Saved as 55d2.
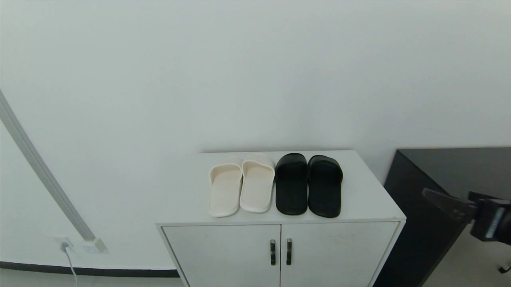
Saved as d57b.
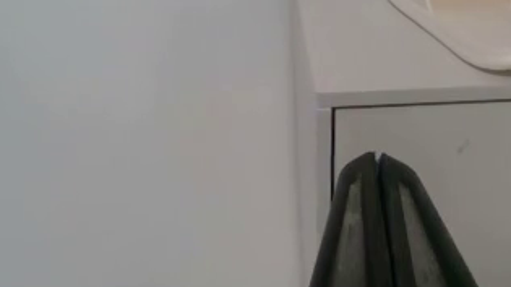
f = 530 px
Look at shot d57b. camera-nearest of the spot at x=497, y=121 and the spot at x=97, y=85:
spot at x=497, y=121
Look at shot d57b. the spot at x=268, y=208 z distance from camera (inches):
31.0
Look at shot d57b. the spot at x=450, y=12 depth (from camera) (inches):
16.5
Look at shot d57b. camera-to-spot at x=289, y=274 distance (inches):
33.8
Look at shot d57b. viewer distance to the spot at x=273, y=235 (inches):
32.1
